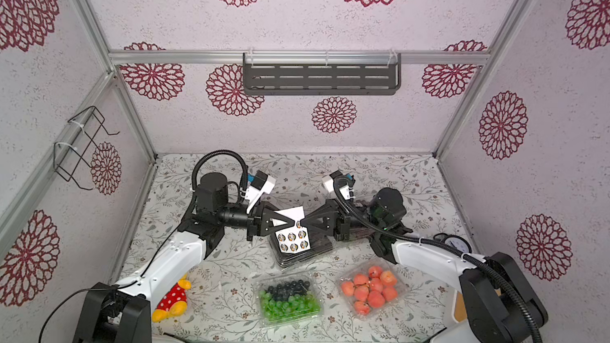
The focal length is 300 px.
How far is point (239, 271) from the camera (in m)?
0.927
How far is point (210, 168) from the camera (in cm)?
119.9
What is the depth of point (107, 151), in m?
0.977
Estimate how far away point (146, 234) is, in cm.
100.6
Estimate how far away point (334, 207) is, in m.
0.679
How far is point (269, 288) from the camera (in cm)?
86.4
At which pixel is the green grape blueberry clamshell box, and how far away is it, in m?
(281, 300), 0.830 m
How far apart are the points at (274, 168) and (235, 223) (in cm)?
54.9
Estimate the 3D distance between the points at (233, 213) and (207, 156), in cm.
15.0
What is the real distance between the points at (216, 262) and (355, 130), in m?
0.723
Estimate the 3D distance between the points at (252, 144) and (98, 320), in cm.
90.6
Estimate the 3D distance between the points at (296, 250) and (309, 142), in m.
0.626
